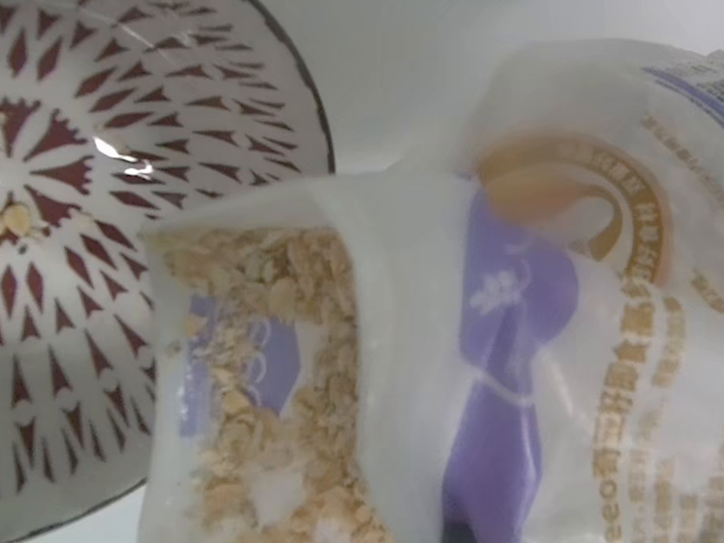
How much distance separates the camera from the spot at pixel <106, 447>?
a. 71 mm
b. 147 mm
b.

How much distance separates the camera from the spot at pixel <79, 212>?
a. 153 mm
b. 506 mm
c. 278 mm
a.

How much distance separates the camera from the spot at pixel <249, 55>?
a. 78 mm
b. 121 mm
b.

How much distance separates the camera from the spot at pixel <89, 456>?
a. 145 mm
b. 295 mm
a.

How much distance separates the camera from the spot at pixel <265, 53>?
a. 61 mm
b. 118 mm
b.

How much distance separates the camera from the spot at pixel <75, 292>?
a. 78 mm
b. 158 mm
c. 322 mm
b.

